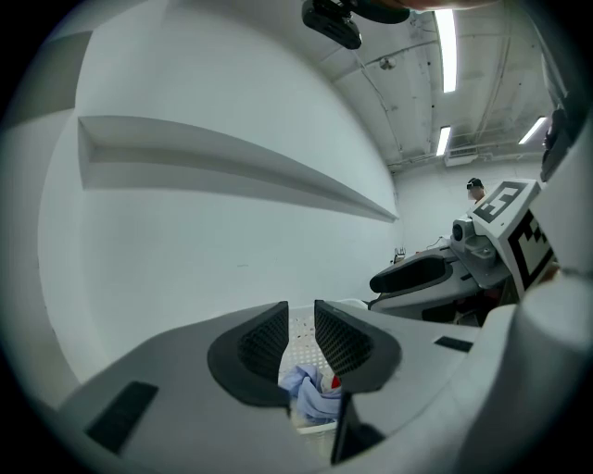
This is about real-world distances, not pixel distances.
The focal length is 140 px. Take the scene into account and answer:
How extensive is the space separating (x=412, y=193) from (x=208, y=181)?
5.120 m

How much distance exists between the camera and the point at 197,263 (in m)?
0.408

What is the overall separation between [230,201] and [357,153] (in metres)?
1.346

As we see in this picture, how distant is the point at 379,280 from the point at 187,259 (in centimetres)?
51.9

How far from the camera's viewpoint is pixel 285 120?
0.544 metres

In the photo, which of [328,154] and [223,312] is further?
[328,154]

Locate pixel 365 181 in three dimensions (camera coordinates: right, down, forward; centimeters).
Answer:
(68.9, -54.7, 130.5)

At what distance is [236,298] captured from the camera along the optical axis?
1.619 ft

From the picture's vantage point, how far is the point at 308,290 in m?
0.785

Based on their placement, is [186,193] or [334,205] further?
[334,205]

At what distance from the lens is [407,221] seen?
380.0 centimetres

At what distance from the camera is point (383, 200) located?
1.903m

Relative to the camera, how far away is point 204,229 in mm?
431

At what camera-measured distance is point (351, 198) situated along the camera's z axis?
4.123 ft

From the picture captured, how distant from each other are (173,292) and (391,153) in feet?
13.915

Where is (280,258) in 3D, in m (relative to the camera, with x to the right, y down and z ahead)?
(-0.085, 0.113, 0.658)

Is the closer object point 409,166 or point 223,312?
point 223,312

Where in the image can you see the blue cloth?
[311,393]
